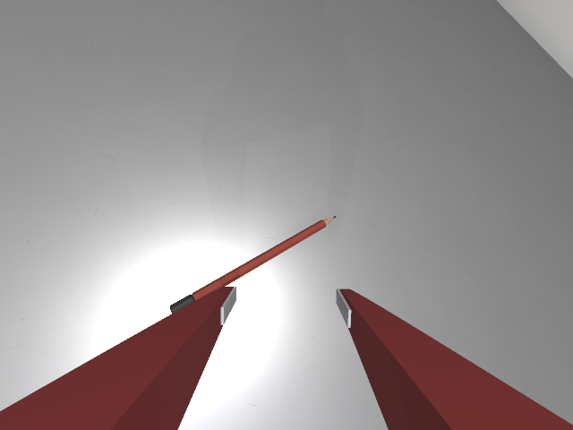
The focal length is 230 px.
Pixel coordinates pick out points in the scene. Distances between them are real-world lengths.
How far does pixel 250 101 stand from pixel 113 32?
0.150 metres

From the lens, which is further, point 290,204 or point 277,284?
point 290,204

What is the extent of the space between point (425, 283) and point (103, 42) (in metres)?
0.383

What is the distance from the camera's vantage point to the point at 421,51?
0.414 meters

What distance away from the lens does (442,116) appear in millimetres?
343

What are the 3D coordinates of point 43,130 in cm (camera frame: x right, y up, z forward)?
(-18.3, 6.4, 17.3)

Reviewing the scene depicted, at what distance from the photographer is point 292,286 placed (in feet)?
0.582

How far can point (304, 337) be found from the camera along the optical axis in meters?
0.165

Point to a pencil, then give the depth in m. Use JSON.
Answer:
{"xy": [250, 265], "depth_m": 0.168}

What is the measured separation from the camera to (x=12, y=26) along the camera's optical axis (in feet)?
0.661

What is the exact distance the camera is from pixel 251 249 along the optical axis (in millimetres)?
180

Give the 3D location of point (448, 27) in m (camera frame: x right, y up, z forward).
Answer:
(0.357, 0.412, 0.504)

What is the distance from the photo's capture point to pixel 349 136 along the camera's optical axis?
0.267 meters

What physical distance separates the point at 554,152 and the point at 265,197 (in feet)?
1.740

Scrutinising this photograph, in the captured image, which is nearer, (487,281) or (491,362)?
(491,362)

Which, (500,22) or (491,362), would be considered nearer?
(491,362)

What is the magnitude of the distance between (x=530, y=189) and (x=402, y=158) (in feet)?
0.715

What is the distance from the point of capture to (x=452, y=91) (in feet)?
1.261
